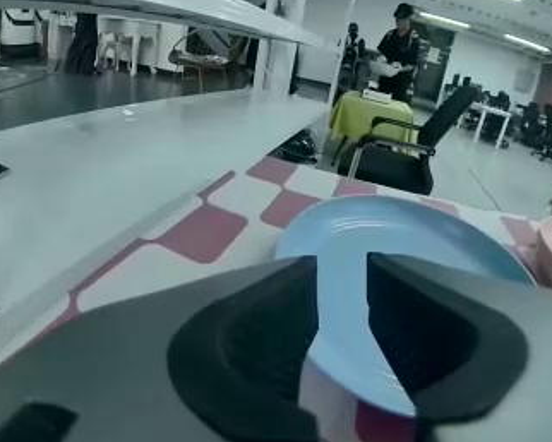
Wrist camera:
How far back from the lens is the spot at (328, 149) in centimeters? Round it. 230 centimeters
I need the depth offset of the spot at (501, 77) relative to the blue plate seen at (396, 226), please. I need it in centimeters. Round it. 310 centimeters
How far off is the spot at (261, 261) from whoever took this picture in centimeters? Round it. 26 centimeters
depth of the spot at (515, 223)
I need it in centimeters. Round it. 32 centimeters
Report the depth value at the spot at (309, 369). I need it in centimeters. Round it. 18 centimeters
How far is the spot at (127, 281) located from the spot at (261, 261) in centimeters? Round it. 12 centimeters
